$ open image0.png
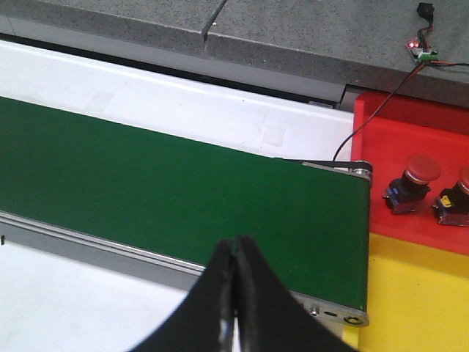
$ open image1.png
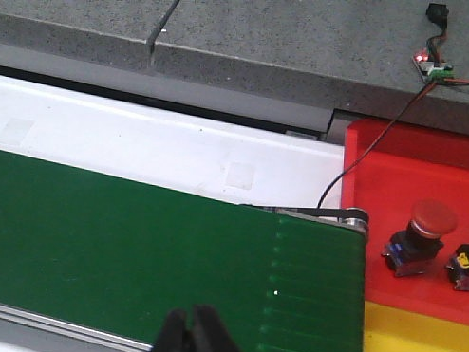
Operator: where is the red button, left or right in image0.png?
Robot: right
